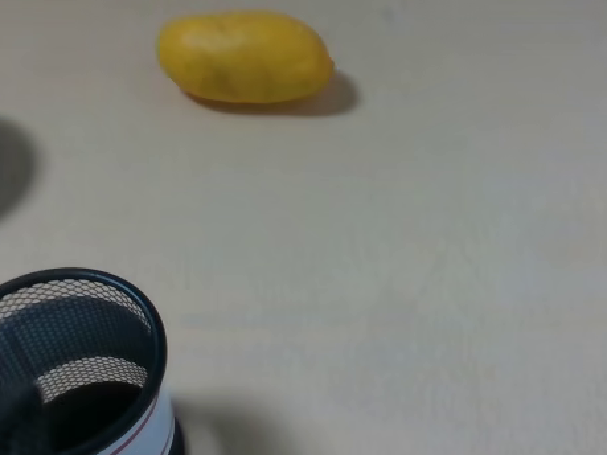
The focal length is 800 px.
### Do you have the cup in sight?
Yep.

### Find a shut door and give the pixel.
No shut door in view, so I can't say.

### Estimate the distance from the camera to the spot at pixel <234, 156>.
0.535 m.

